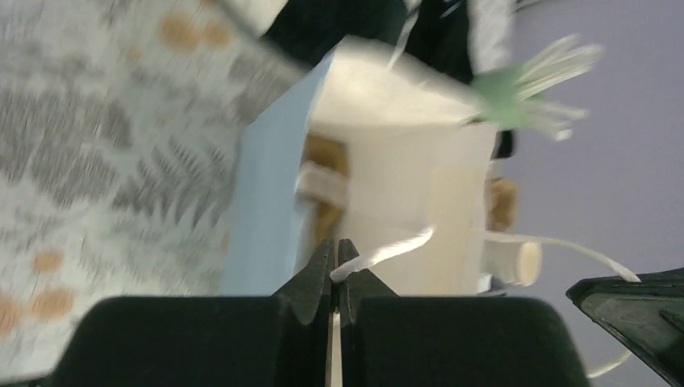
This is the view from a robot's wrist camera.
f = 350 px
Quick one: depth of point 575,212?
0.773 m
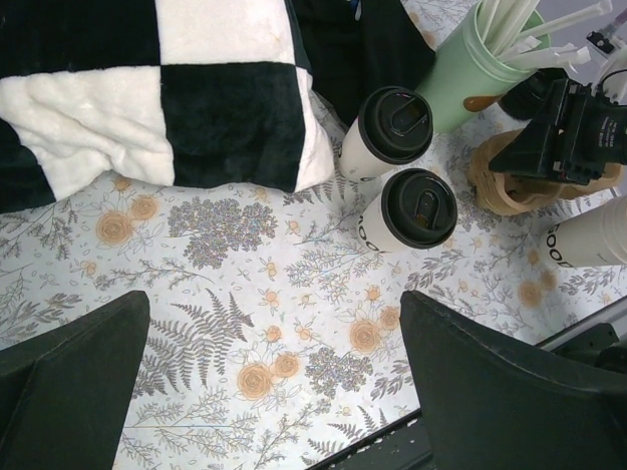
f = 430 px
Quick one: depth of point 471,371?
0.098 m
